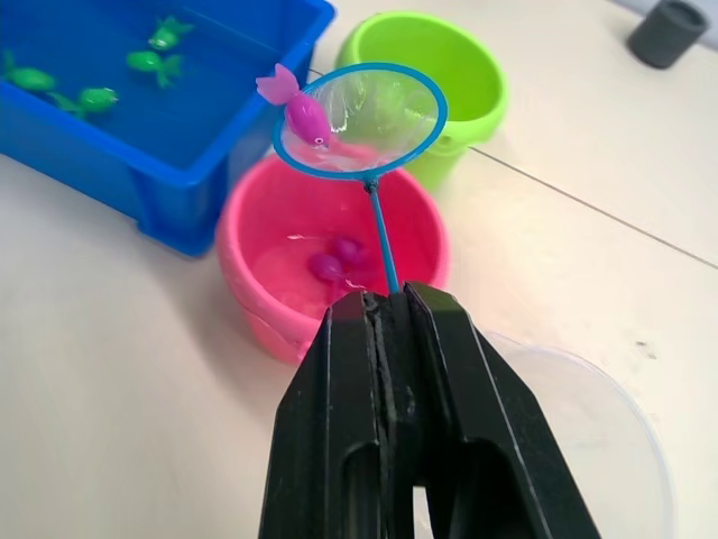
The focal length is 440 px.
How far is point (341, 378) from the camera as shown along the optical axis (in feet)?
0.199

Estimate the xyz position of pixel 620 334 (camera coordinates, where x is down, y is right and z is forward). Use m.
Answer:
(0.052, 0.201, 0.334)

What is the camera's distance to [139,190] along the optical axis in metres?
0.236

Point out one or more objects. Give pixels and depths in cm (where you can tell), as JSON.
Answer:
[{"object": "pink bucket", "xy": [252, 264]}, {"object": "net", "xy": [359, 118]}, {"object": "pink fish", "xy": [301, 109], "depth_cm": 20.0}]

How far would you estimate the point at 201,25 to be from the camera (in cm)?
34.6

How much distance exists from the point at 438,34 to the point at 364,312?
0.312m

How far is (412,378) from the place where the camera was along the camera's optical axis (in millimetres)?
66

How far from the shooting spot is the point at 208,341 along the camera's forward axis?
10.21 inches

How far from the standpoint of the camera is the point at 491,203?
363 millimetres

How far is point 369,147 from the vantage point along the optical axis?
18.9 cm

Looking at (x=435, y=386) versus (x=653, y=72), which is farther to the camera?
(x=653, y=72)

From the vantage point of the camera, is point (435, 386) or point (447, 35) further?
point (447, 35)

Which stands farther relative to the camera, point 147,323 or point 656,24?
point 656,24

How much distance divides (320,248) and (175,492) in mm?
158

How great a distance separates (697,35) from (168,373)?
2.091 ft

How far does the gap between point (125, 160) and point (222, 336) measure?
0.111m

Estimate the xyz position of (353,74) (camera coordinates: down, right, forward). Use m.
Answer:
(-0.086, -0.002, 0.197)

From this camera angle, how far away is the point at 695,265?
1.293ft
